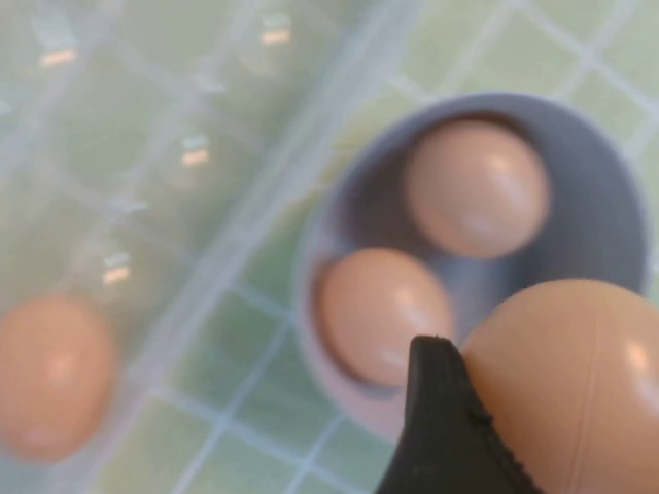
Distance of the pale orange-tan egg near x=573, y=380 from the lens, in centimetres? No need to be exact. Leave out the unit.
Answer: 10
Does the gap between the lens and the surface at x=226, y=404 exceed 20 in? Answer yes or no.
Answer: No
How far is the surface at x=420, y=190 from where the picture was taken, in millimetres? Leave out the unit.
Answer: 209
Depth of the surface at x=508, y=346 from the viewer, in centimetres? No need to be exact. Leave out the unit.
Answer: 11
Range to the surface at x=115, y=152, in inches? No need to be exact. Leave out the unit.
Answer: 9
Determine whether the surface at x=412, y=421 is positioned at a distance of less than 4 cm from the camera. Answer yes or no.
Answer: No
